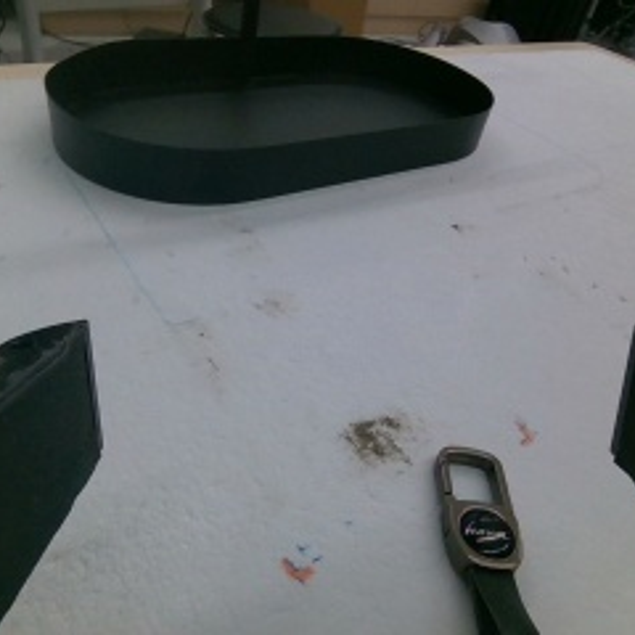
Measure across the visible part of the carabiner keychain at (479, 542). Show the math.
Actual size ≈ 2.0 cm
Edges: (448, 548), (516, 536)
Size in pixels = √((516 - 448)² + (548 - 536)²) = 69 px
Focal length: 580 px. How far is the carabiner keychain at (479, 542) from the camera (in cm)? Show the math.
Depth = focal length × actual size / size in pixels = 580 × 2.0 / 69 = 16.8 cm
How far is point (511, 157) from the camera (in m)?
0.393
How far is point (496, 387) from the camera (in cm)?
22.1
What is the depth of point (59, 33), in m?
2.094
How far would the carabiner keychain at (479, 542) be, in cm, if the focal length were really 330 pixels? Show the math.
Depth = focal length × actual size / size in pixels = 330 × 2.0 / 69 = 9.6 cm
